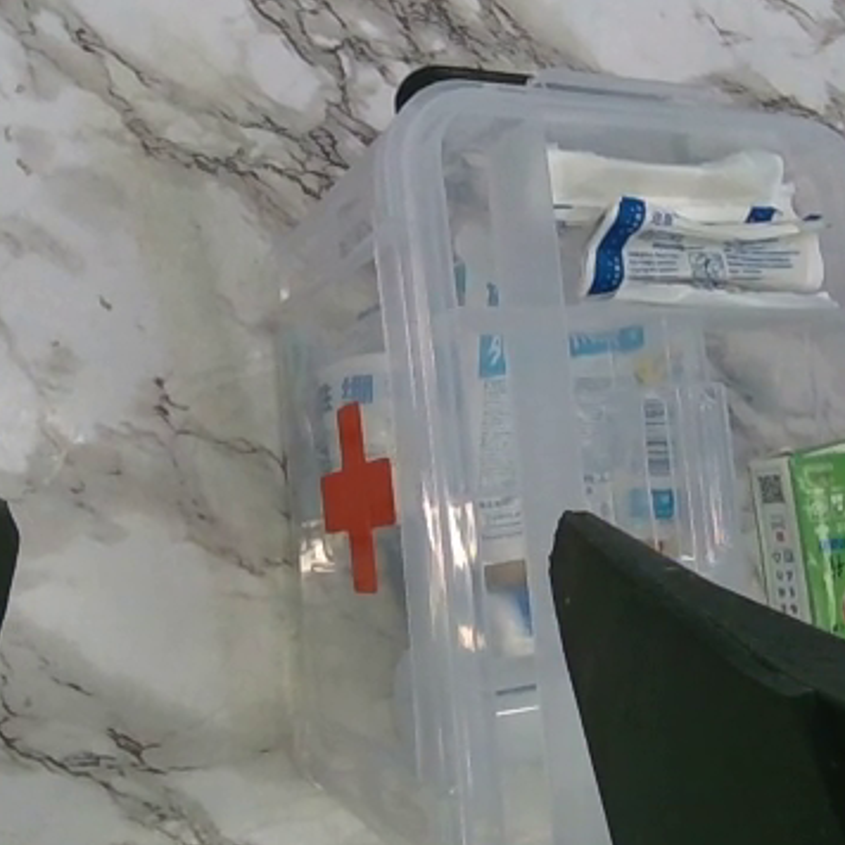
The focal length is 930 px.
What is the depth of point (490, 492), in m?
0.239
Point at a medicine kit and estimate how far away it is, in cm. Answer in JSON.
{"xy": [587, 293], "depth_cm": 25.7}
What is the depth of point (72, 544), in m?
0.311
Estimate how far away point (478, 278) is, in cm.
26.4
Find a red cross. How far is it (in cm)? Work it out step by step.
Position in the image: (357, 494)
Edge pixels: (348, 404), (367, 593)
Apparent size = √((367 − 348)² + (593 − 404)²) = 190 px
Real size ≈ 5.7 cm
Depth = focal length × real size / apparent size = 930 × 5.7 / 190 = 27.9 cm
